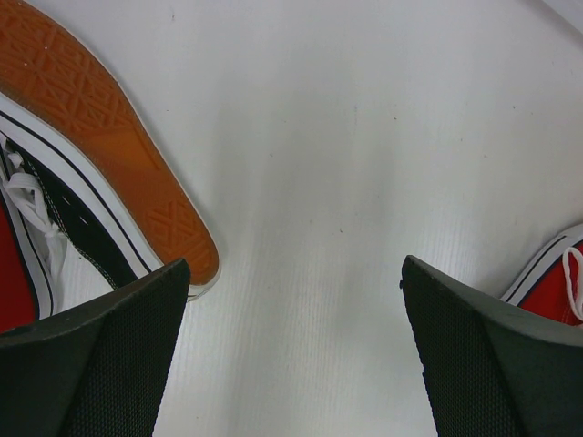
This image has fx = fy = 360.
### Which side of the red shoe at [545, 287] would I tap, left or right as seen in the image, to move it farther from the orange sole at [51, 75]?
left

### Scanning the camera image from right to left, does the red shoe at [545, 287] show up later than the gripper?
no

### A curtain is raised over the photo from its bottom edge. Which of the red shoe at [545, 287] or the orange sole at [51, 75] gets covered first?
the red shoe

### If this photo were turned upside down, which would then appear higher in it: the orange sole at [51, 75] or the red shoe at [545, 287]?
the red shoe

